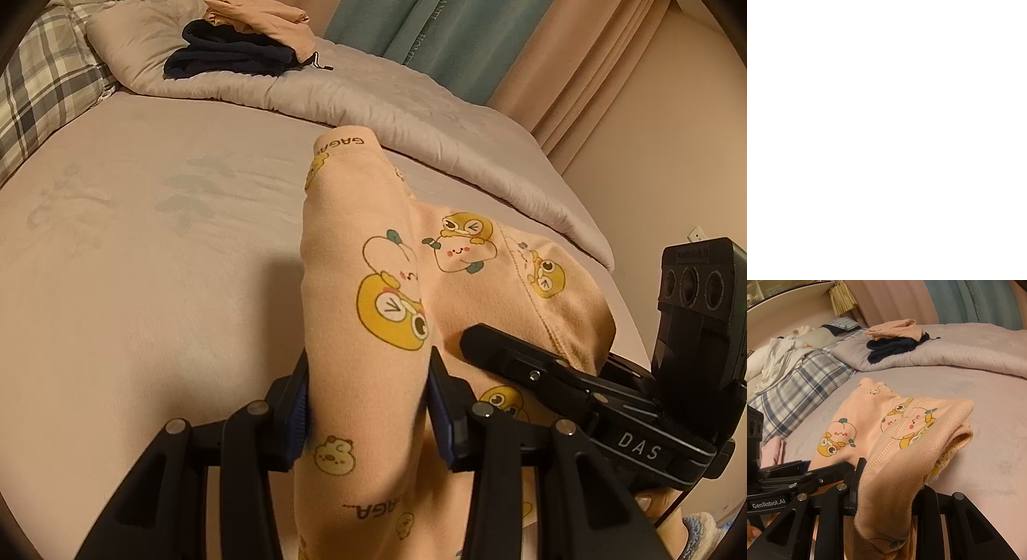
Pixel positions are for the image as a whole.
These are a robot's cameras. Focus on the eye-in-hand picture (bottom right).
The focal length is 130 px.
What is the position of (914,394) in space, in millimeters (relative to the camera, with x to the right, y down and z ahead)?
(72, -68, 341)

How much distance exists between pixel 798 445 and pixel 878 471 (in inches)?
15.41

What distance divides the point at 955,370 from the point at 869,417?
0.339m

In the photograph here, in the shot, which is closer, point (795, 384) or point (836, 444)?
point (836, 444)

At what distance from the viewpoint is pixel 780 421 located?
1.311 feet

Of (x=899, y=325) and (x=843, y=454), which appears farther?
(x=899, y=325)

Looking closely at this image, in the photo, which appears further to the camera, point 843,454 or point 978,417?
point 978,417

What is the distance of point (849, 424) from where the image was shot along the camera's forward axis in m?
0.168

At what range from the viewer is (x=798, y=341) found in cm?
55.7

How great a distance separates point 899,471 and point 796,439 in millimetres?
444

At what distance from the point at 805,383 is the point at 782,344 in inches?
15.16

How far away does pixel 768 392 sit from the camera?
393mm

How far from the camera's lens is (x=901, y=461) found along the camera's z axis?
82 mm

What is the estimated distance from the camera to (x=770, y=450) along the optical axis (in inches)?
12.35

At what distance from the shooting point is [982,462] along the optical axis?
0.510 feet

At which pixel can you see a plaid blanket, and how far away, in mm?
(800, 387), 462 mm

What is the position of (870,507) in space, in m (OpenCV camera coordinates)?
(-0.009, 0.054, 0.068)

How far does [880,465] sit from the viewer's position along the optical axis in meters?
0.088
